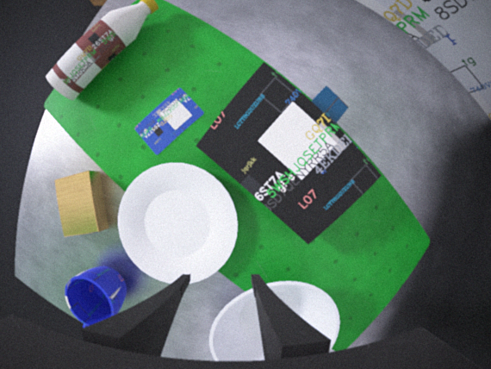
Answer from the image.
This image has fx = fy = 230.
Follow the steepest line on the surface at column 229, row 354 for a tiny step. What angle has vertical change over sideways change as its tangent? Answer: 58 degrees.
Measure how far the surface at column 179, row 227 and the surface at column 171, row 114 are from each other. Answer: 15 cm.
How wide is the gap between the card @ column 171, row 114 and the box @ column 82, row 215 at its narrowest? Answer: 8 cm.
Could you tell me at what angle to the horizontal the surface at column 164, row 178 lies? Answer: 18 degrees.
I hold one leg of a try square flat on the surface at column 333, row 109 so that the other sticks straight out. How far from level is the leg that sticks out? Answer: 90 degrees.
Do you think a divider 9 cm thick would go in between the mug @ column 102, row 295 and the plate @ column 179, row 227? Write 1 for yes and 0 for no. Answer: 0
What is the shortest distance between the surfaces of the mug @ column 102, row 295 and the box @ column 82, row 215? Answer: 5 cm.
